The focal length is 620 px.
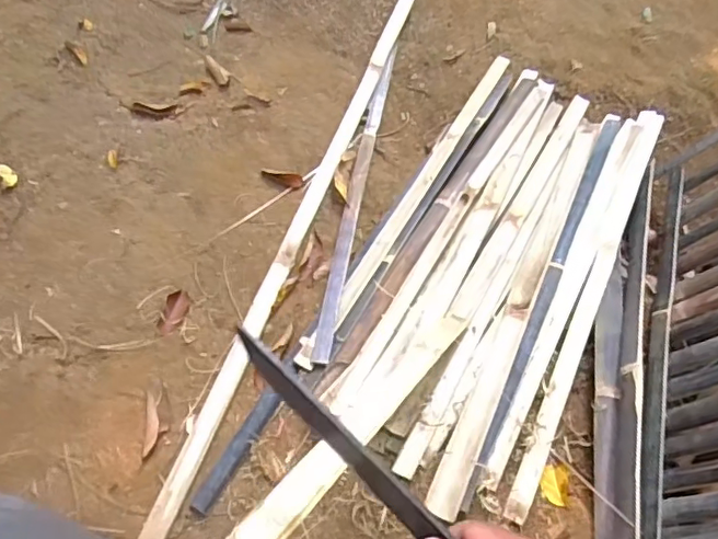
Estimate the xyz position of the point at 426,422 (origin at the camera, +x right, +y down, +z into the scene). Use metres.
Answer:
(0.098, 0.222, 0.902)

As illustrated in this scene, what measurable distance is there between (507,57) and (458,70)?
0.376 ft

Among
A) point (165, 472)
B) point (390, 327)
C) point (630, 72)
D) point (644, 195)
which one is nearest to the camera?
point (165, 472)

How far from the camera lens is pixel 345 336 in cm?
98.4

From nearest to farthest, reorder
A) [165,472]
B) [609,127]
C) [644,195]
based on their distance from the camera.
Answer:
1. [165,472]
2. [644,195]
3. [609,127]

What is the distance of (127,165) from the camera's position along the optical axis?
115.2cm

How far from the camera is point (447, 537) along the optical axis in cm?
45.3

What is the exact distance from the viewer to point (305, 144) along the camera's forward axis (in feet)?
3.966

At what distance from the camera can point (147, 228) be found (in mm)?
1072

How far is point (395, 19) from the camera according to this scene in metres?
1.410

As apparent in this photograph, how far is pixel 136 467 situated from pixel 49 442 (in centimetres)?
13.3

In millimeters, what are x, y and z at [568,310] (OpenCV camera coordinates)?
(344, 67, 1019)

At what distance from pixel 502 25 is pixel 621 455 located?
106.7cm

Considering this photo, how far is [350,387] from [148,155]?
603 mm

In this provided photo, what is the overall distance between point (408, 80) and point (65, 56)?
743 millimetres

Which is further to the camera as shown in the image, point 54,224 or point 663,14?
point 663,14

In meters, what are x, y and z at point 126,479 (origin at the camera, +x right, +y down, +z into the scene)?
(-0.322, 0.290, 0.860)

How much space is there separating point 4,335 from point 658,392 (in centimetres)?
99.0

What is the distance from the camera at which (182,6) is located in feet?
4.739

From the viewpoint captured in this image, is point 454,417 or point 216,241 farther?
point 216,241

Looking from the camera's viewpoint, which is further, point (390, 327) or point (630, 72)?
point (630, 72)

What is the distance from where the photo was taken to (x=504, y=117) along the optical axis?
4.288 ft

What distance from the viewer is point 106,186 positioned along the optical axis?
3.671ft
